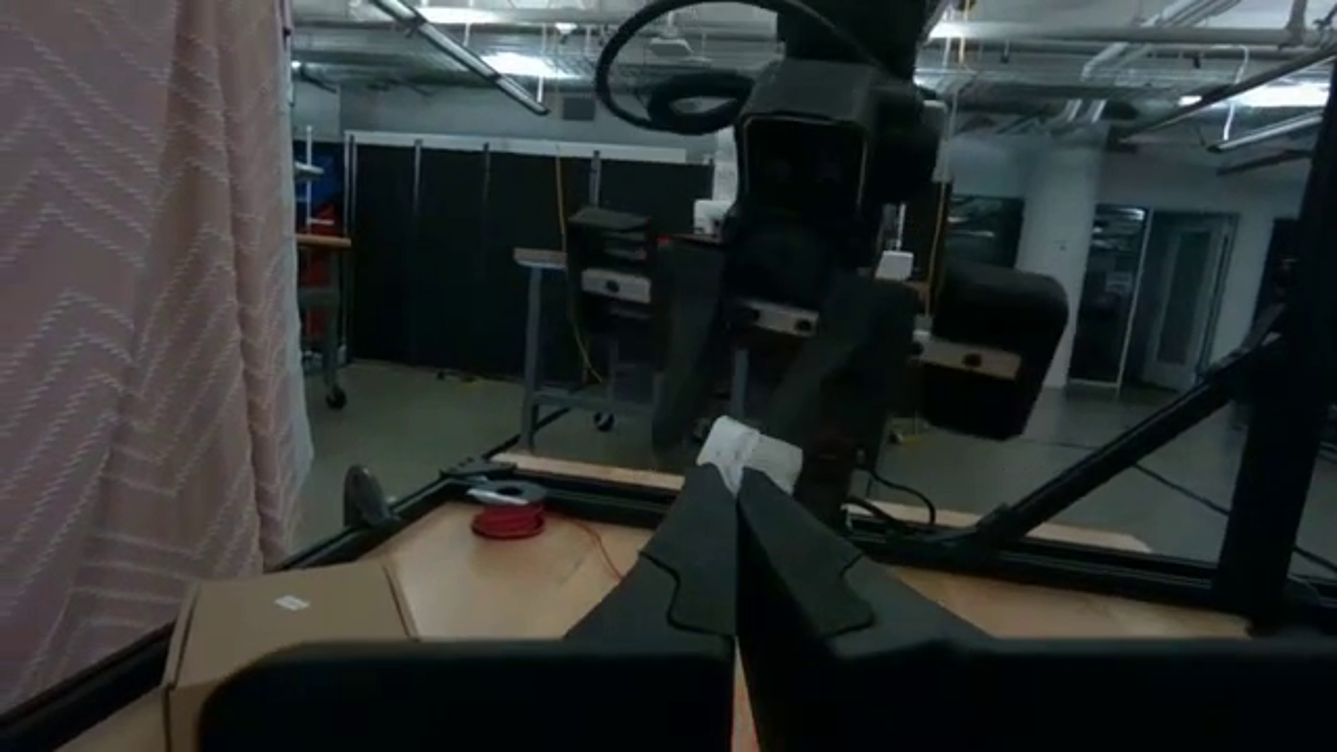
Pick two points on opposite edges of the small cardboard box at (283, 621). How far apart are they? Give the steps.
Actual span ≈ 12.5 cm
Edges: (166, 683), (384, 568)
Apparent span = √((384 − 166)² + (683 − 568)²) = 246 px
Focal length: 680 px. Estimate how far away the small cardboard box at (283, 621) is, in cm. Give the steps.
Distance = focal length × actual span ÷ apparent span = 680 × 12.5 ÷ 246 = 34.6 cm
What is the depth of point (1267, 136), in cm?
462.1
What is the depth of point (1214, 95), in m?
4.29
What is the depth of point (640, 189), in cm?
457.0
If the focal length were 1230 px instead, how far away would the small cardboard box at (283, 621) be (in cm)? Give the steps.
Distance = focal length × actual span ÷ apparent span = 1230 × 12.5 ÷ 246 = 62.5 cm
